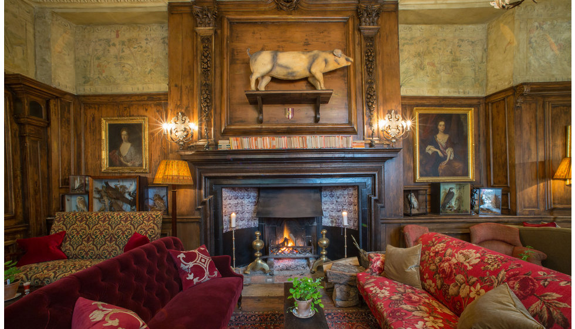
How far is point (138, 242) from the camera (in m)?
2.865
